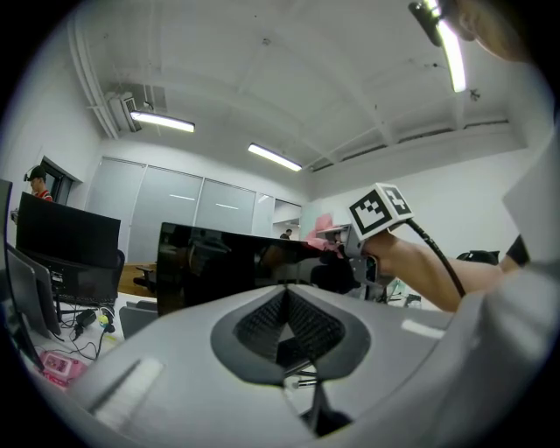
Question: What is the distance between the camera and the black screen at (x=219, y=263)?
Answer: Roughly 0.18 metres.

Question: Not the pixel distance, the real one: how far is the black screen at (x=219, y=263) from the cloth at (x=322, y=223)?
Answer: Roughly 0.25 metres.

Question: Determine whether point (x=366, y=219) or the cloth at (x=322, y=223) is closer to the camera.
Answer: Point (x=366, y=219).

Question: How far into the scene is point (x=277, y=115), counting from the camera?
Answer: Roughly 2.12 metres.

